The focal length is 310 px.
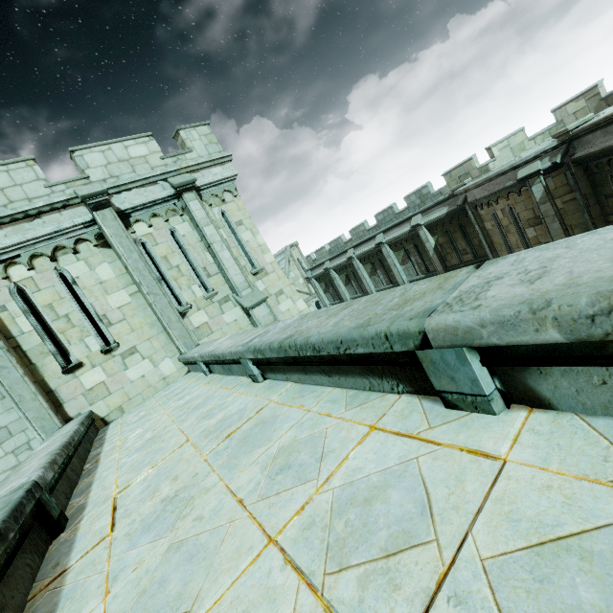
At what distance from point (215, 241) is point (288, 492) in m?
9.51

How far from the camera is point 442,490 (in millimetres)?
1336

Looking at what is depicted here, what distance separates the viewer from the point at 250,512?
185 cm

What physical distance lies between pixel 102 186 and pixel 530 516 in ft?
34.4

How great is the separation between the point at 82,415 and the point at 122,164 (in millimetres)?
7201

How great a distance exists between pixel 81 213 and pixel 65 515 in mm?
8052

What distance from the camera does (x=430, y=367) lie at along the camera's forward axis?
66.9 inches

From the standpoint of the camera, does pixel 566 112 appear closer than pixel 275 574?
No

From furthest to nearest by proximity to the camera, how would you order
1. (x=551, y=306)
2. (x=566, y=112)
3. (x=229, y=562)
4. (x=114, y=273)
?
(x=566, y=112)
(x=114, y=273)
(x=229, y=562)
(x=551, y=306)

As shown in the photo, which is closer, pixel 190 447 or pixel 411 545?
pixel 411 545

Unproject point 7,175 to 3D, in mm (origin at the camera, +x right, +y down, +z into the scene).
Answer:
(-7690, -3359, 7875)

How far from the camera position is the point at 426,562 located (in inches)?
43.6

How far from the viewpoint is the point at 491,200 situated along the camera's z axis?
49.6 ft

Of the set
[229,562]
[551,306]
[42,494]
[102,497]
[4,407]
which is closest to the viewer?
[551,306]

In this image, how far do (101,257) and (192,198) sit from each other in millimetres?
3307

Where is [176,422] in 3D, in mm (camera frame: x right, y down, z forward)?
(-1980, 1775, 4676)

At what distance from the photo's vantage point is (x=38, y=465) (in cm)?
375

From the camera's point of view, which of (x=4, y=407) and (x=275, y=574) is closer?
(x=275, y=574)

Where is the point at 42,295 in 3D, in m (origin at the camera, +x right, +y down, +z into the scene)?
(-6.91, -0.29, 8.03)

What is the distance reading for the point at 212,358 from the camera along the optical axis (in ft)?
18.7

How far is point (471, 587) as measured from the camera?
0.95 meters

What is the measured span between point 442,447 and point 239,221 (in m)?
10.8

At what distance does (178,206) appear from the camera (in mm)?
10109
